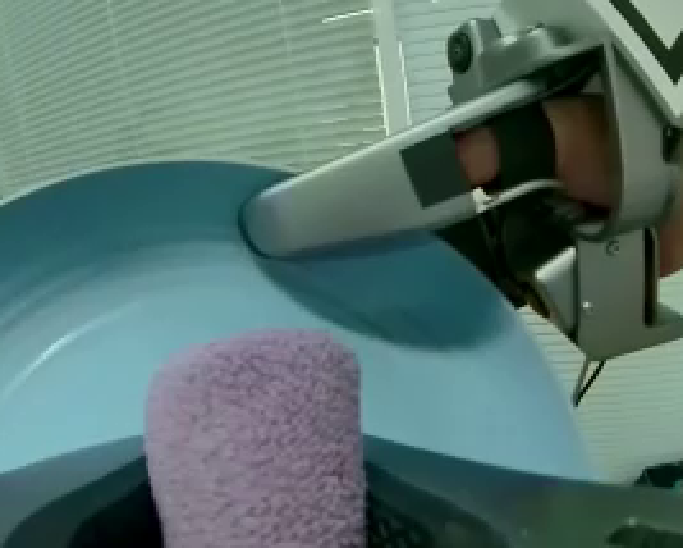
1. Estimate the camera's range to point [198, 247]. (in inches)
About 4.8 inches
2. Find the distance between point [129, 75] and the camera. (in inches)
About 27.0 inches
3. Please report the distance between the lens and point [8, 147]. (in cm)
About 79.1 centimetres
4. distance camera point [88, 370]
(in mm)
About 103 millimetres
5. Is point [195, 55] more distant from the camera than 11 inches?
Yes
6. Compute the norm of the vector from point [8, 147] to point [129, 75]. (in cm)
About 49.4 centimetres
